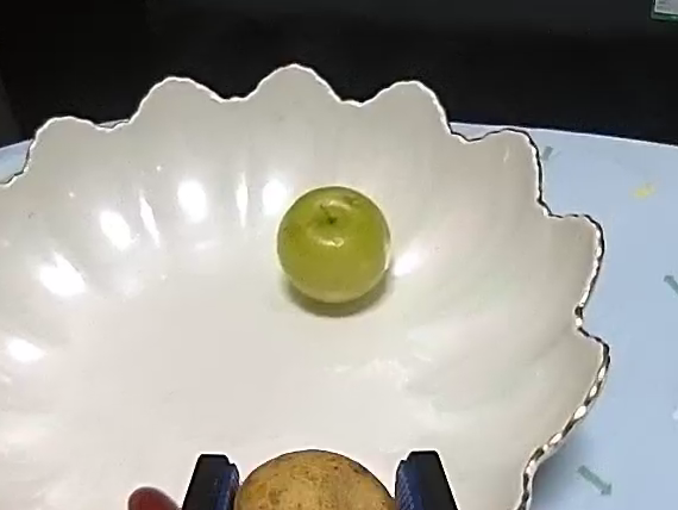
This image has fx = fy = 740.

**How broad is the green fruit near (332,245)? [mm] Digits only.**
47

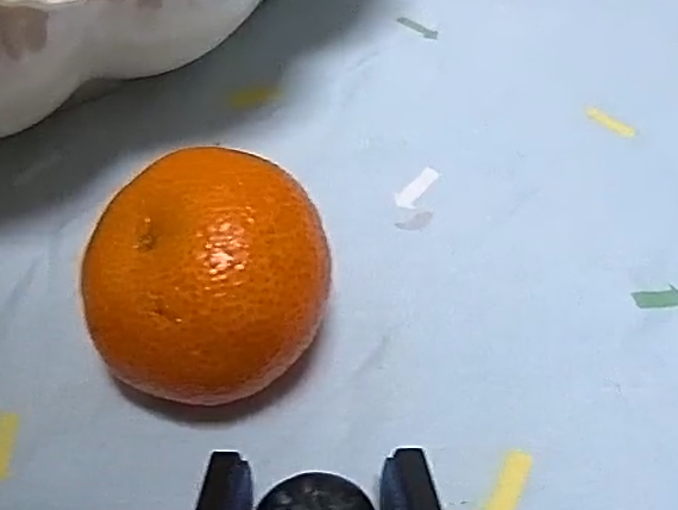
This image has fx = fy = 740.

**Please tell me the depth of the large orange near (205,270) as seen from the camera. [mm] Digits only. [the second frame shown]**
116

